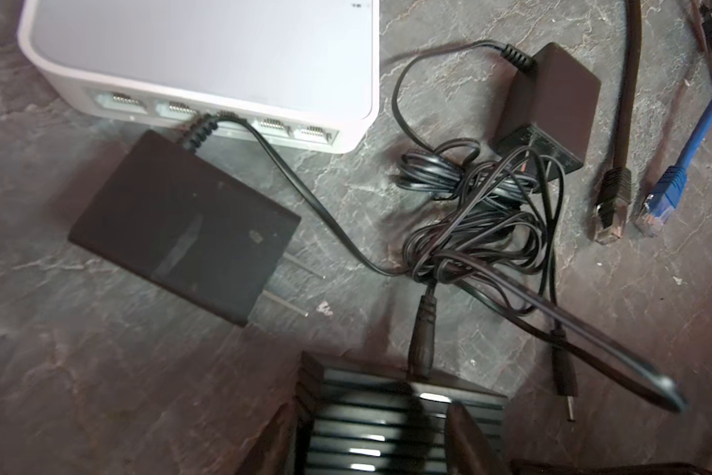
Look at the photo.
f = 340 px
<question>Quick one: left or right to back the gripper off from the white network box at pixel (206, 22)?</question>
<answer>right</answer>
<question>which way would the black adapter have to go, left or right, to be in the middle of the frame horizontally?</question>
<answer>right</answer>
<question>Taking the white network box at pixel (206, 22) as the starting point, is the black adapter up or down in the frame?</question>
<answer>down</answer>
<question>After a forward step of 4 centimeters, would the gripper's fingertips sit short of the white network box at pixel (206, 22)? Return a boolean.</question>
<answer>true</answer>
